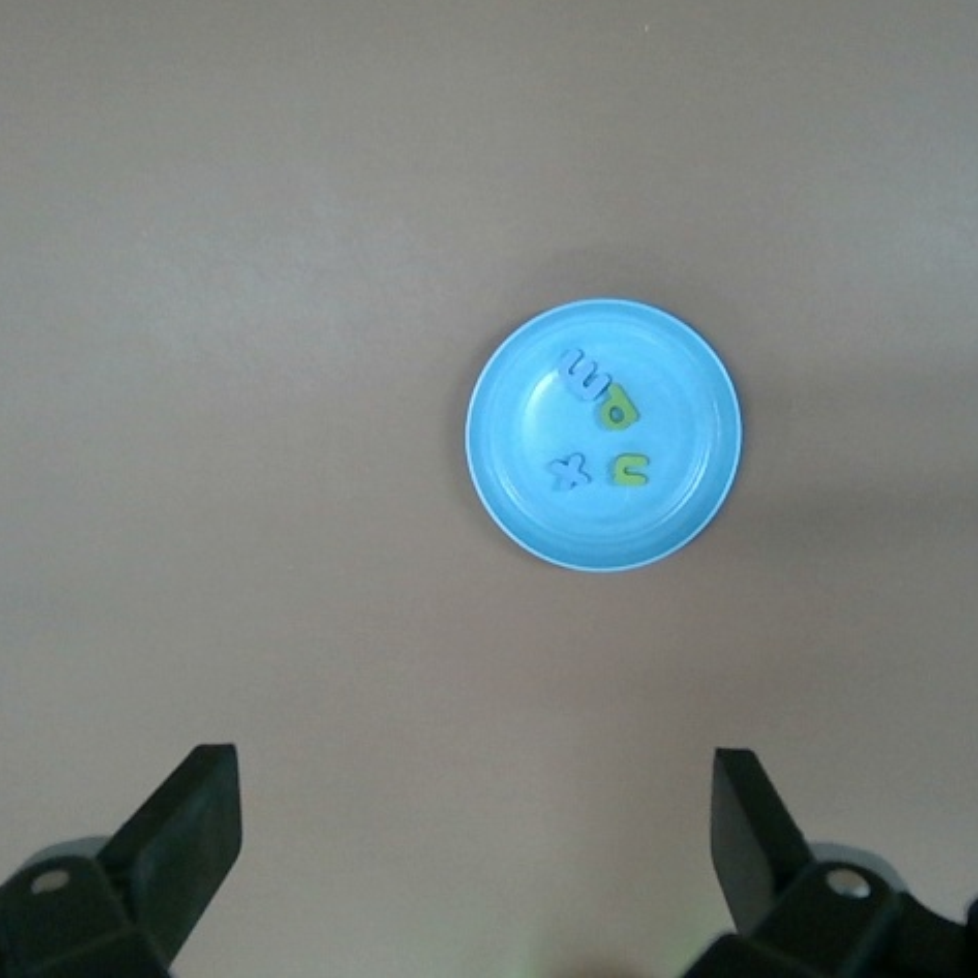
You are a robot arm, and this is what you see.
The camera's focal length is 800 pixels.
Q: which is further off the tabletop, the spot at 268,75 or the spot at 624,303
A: the spot at 624,303
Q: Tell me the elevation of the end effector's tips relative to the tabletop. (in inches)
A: 18.0 inches
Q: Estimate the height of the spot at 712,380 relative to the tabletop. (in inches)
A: 0.7 inches
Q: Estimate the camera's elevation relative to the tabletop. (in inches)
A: 23.8 inches
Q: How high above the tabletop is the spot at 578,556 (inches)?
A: 0.7 inches
